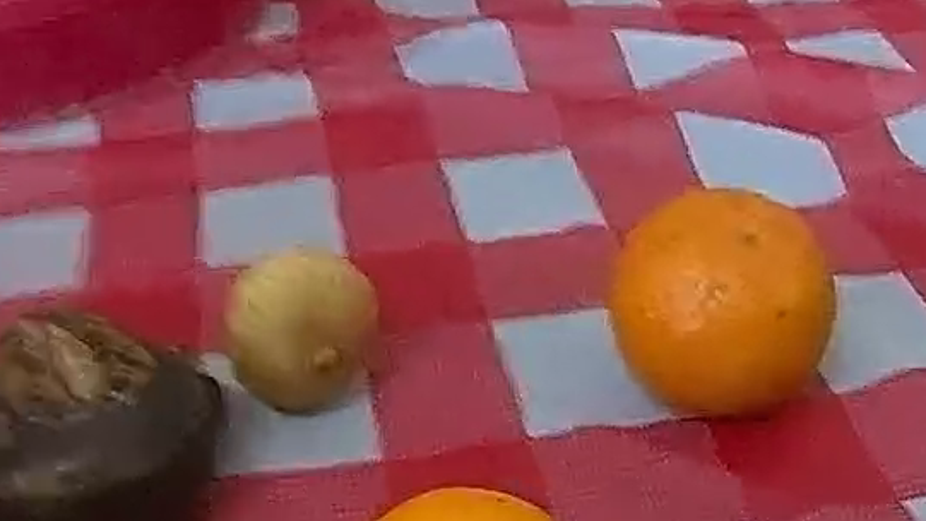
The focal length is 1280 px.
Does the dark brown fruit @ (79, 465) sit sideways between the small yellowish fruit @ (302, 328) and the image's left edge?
yes
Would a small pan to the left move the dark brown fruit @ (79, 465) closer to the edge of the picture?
no
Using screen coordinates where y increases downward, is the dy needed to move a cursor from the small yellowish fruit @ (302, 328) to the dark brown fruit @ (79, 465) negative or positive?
positive
